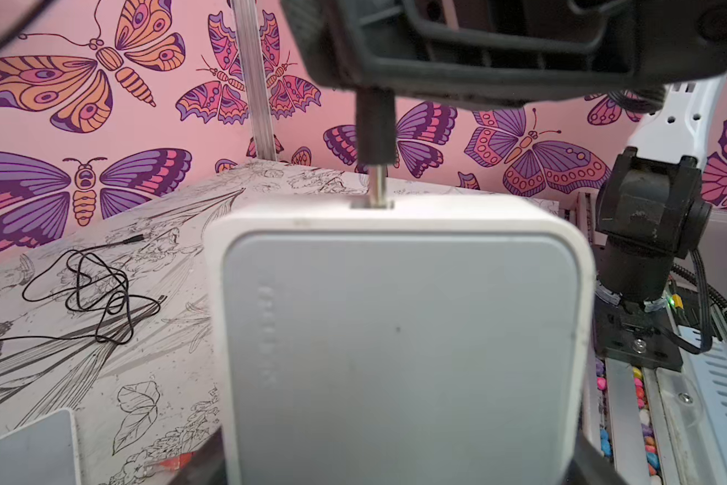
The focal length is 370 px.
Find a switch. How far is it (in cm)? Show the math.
Position in the image: (403, 353)
Edge pixels: (216, 373), (583, 373)
Apparent size = 583 − 216 = 367 px
Real size ≈ 6.7 cm
Depth = focal length × real size / apparent size = 370 × 6.7 / 367 = 6.8 cm
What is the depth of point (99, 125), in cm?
61.4
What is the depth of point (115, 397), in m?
0.321
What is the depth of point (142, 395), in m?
0.321
